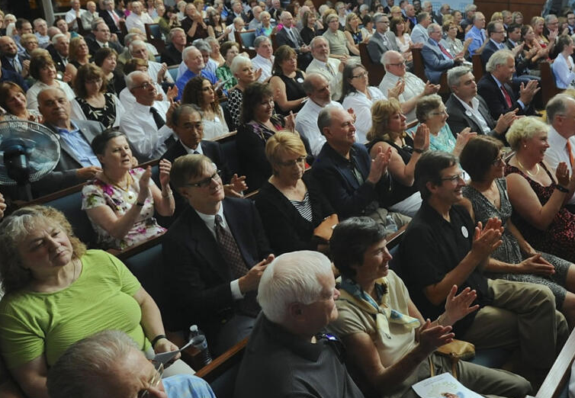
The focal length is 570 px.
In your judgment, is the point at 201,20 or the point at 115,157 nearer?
the point at 115,157

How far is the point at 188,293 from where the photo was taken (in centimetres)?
271

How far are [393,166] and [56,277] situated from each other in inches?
89.2

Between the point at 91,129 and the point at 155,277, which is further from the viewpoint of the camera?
the point at 91,129

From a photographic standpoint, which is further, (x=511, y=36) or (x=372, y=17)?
(x=372, y=17)

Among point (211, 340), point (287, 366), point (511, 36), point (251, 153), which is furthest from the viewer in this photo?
point (511, 36)

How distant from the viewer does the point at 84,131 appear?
14.7 feet

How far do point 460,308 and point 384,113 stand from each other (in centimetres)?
199

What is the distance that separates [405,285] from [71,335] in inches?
59.4

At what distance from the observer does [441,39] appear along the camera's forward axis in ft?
30.3

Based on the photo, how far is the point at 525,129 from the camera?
137 inches

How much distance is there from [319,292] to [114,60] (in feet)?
15.9

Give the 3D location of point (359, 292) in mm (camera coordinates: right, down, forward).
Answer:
(298, 381, 2324)

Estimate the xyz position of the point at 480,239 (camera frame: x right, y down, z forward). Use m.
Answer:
(0.90, 0.19, 2.60)

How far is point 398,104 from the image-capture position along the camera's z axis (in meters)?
4.06

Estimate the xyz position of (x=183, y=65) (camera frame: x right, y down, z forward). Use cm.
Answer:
(-113, -147, 626)

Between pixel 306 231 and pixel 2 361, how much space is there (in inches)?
64.8

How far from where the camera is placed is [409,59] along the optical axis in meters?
8.84

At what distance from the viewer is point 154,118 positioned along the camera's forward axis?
4.76 meters

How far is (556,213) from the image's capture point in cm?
341

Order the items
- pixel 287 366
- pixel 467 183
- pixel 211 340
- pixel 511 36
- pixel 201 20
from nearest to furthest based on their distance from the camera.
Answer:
pixel 287 366
pixel 211 340
pixel 467 183
pixel 511 36
pixel 201 20

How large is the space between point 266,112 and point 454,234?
1920 mm

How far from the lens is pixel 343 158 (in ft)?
12.1
